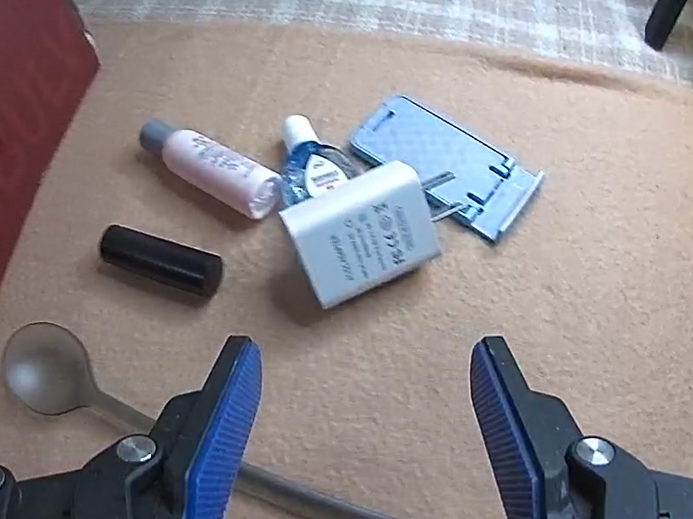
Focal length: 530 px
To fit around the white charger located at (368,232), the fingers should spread five centimetres.
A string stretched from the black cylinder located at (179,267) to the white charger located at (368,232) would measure seven centimetres.
